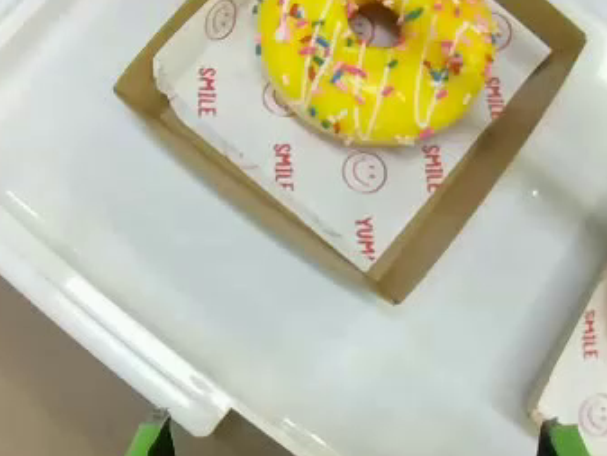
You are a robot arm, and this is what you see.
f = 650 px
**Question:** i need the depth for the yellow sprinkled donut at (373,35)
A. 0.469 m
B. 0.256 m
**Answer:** B

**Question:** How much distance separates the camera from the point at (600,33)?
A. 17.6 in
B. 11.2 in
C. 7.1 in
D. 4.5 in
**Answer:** B

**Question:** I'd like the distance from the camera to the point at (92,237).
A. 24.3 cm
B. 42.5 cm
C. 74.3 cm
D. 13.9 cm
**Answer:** A

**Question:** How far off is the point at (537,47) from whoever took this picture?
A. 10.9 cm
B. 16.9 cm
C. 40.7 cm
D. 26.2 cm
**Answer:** D

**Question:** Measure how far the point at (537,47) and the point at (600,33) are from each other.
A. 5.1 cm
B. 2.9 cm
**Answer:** A

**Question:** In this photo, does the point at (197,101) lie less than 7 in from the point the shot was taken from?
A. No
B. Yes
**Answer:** A

